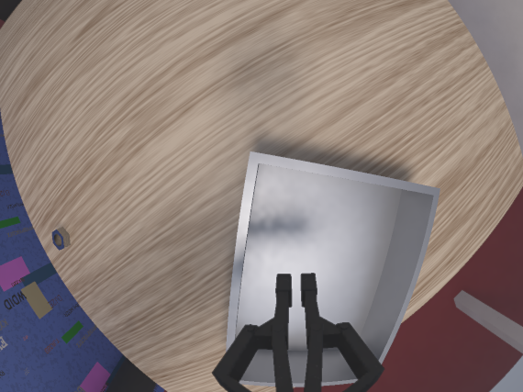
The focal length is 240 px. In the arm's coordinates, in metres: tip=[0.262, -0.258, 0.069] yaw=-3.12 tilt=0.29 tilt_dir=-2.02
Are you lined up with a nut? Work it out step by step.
Nut: at (64, 238)
Spot straight below the gripper: (285, 246)
Error right in the picture ≈ -0.282 m
Error up in the picture ≈ 0.003 m
Picture right, in the arm's axes = (cos(yaw), sin(yaw)) = (cos(-3.12), sin(-3.12)) = (-1.000, -0.022)
Picture up, in the arm's axes = (-sin(yaw), cos(yaw)) = (0.022, -1.000)
Move = error right × picture right + error up × picture up = -0.282 × (-1.000, -0.022) + 0.003 × (0.022, -1.000) = (0.282, 0.003) m
Goal = tip + move = (0.262, -0.258) + (0.282, 0.003) = (0.544, -0.255) m
Length of the move = √(0.282² + 0.003²) = 0.282 m
Lined up (within 0.02 m)? 0.282 ≥ 0.02, so no
